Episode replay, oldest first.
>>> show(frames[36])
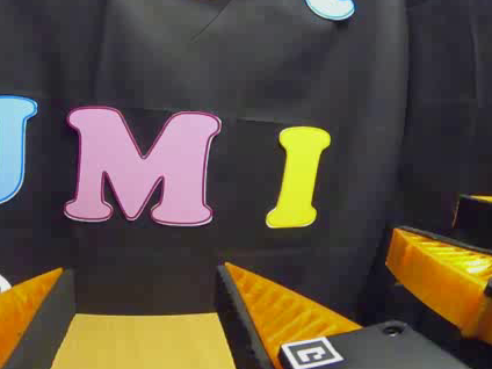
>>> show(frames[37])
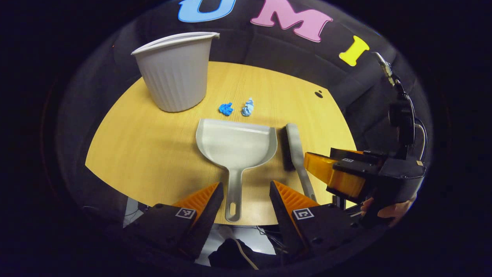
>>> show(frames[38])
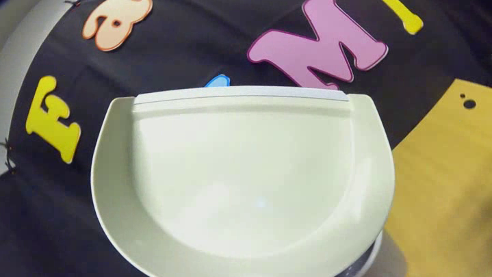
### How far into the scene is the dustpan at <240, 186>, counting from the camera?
15.3 cm

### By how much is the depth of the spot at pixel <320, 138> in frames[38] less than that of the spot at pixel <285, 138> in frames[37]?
11.7 cm

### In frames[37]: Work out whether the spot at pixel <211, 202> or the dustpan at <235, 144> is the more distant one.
the dustpan at <235, 144>

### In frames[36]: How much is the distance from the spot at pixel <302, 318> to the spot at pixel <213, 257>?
72.2 cm

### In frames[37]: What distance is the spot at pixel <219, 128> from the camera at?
25.4 cm

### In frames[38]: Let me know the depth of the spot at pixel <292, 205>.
14.8 cm

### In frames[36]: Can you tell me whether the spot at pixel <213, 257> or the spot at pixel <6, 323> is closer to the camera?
the spot at pixel <6, 323>

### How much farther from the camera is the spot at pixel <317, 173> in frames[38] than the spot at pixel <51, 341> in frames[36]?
4.9 cm

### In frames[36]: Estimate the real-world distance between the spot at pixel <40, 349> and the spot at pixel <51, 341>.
1.3 cm

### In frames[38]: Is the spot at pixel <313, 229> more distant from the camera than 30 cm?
no

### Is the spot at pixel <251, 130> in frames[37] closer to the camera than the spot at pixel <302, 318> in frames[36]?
no

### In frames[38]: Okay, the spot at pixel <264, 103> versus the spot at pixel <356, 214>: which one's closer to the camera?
the spot at pixel <356, 214>

